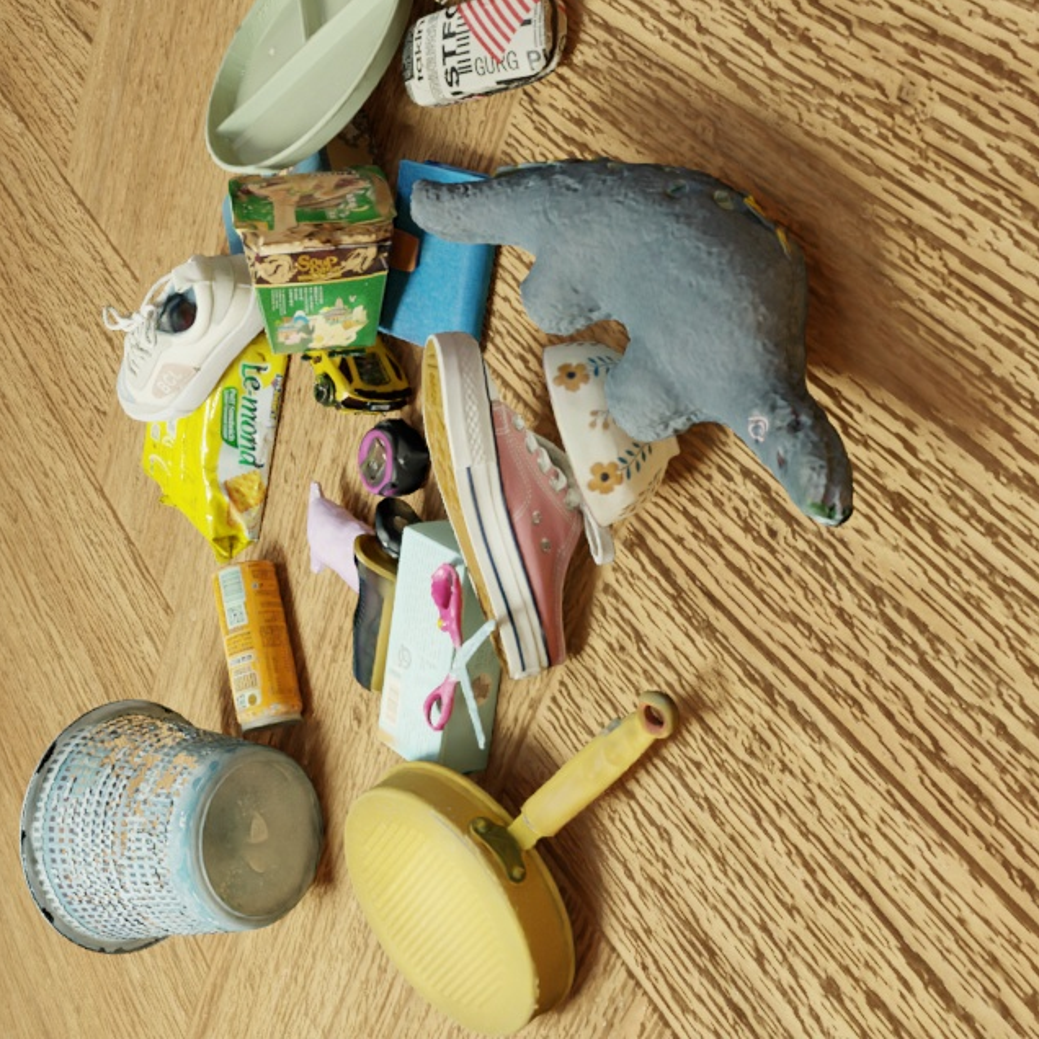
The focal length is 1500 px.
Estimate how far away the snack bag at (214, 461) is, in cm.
138.1
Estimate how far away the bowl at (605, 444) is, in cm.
89.8
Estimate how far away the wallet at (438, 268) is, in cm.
109.2
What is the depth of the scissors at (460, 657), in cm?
100.5
